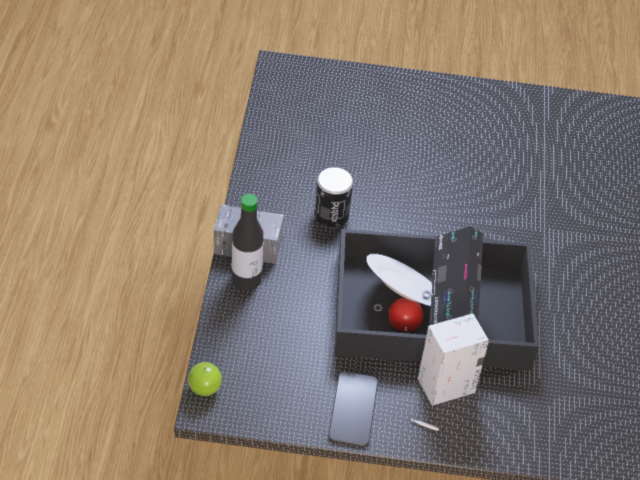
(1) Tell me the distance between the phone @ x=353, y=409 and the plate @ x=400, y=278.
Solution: about 1.0 ft
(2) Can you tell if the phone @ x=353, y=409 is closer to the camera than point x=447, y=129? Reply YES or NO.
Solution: YES
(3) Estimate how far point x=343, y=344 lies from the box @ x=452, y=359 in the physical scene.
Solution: about 0.8 ft
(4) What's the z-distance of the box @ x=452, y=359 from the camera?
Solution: about 7.8 ft
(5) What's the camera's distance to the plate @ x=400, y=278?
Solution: about 8.6 ft
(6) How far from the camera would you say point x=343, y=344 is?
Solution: about 8.2 ft
